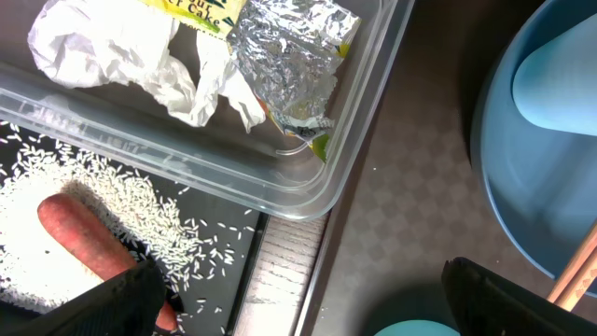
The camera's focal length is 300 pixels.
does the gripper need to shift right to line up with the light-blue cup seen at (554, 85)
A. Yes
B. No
A. Yes
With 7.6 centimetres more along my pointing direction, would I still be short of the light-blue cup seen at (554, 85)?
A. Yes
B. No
A. Yes
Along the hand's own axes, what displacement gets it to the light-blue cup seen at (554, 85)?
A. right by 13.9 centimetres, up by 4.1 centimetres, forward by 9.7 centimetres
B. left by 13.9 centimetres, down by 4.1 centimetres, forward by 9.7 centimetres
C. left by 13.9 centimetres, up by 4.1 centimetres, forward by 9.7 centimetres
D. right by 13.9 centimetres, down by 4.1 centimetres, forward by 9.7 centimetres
A. right by 13.9 centimetres, up by 4.1 centimetres, forward by 9.7 centimetres
